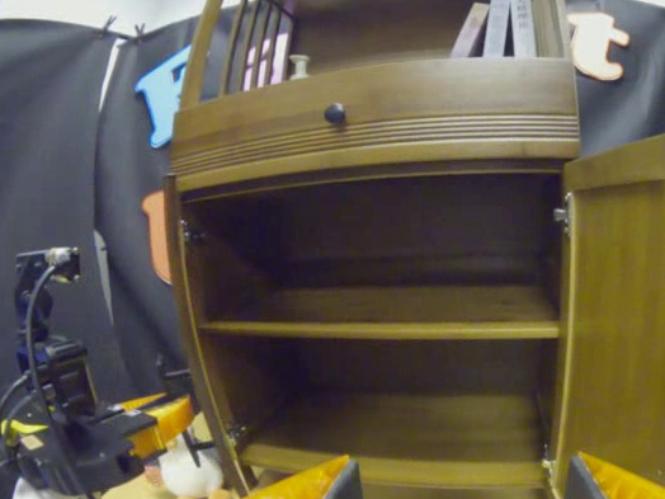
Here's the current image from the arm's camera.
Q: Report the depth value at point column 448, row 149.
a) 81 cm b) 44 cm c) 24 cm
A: b) 44 cm
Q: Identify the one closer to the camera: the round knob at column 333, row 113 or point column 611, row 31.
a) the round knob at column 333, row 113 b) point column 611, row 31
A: a) the round knob at column 333, row 113
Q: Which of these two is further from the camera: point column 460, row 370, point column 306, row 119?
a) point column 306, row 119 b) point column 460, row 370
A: b) point column 460, row 370
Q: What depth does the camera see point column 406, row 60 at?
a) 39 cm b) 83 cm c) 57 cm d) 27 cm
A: b) 83 cm
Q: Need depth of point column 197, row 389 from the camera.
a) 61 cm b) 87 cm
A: a) 61 cm
